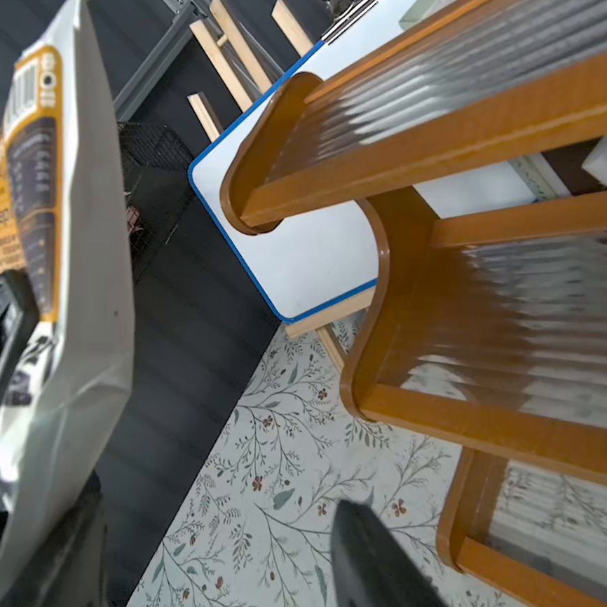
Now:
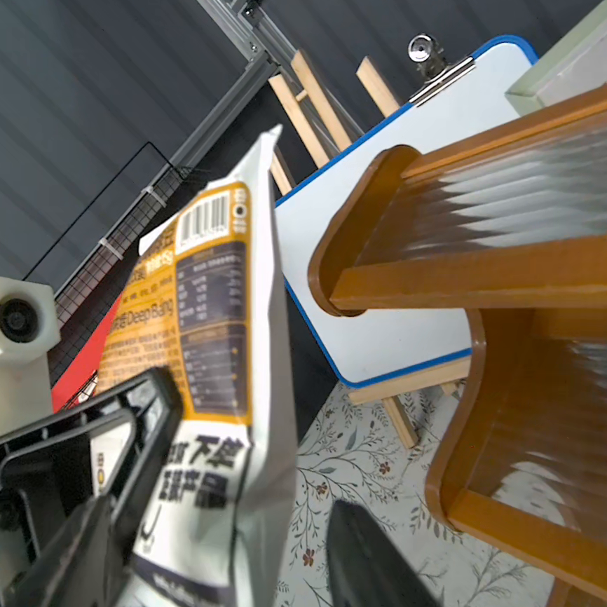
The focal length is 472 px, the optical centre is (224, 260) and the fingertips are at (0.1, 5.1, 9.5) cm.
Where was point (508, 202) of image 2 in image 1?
[389, 105]
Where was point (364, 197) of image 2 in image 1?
[269, 122]
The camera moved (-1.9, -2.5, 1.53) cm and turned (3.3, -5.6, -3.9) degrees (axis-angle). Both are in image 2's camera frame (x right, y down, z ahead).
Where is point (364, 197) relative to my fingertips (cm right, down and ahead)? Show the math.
Same point in image 1: (269, 122)
Lens distortion: small, but non-square pixels can throw off triangulation
Depth by eye: about 26.7 cm
Right of the camera: about 7.9 cm
Down from the camera: about -3.3 cm
Offset = (right, down, depth) - fingertips = (7.9, -3.3, 26.7) - (0.1, 5.1, 9.5) = (7.8, -8.4, 17.2) cm
Is that point where the fingertips would close? no
